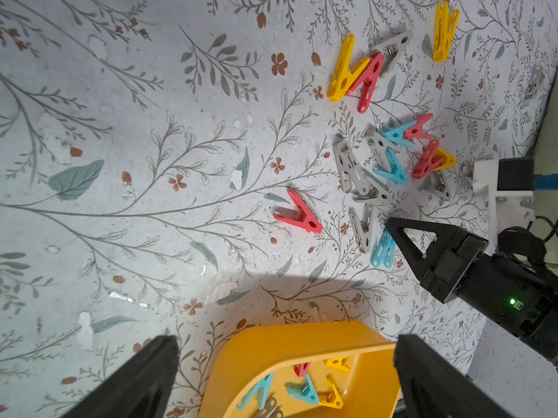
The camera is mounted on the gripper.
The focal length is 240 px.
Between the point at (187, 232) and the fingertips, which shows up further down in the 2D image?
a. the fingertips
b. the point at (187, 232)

a

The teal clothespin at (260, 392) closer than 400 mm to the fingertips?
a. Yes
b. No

a

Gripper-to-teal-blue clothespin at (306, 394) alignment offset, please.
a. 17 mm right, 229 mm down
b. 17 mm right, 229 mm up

a

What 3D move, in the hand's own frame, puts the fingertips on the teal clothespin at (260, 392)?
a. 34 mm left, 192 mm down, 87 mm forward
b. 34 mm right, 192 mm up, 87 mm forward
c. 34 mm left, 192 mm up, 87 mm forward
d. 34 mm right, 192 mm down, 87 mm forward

a

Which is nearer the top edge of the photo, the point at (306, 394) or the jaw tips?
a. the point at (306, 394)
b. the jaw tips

b

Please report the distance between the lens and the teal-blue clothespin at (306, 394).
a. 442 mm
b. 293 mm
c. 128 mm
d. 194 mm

b

